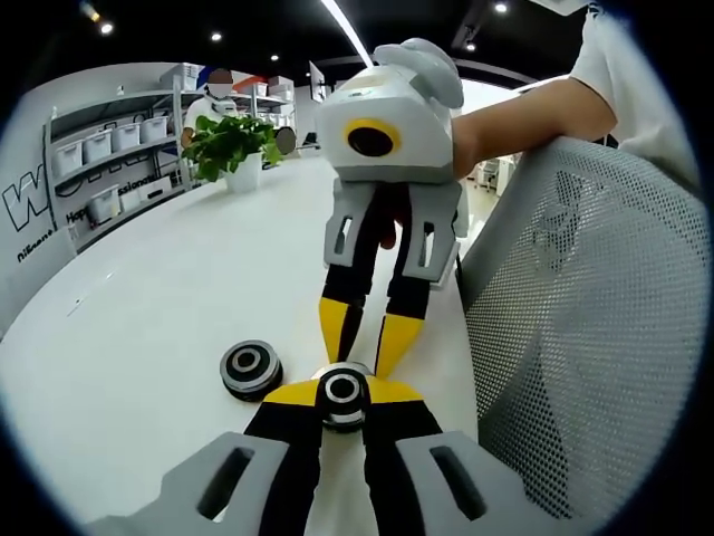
<question>How much distance separates the camera from point (475, 209)? (Unit: millimeters) Digits only.</question>
<answer>3160</answer>
<question>How much distance separates the camera from point (196, 216)? (Unit: millimeters) Digits only.</question>
<answer>523</answer>
<question>How much distance separates the camera from point (204, 315)? (Unit: millimeters) Digits only.</question>
<answer>200</answer>
<question>How much distance separates the camera from point (258, 375)? (Unit: millimeters) Digits only.</question>
<answer>126</answer>
<question>How much distance separates the camera from point (421, 123)? (Unit: millimeters) Digits only.</question>
<answer>90</answer>
<question>How much distance separates the camera from point (480, 96)? (Unit: millimeters) Digits only.</question>
<answer>3802</answer>
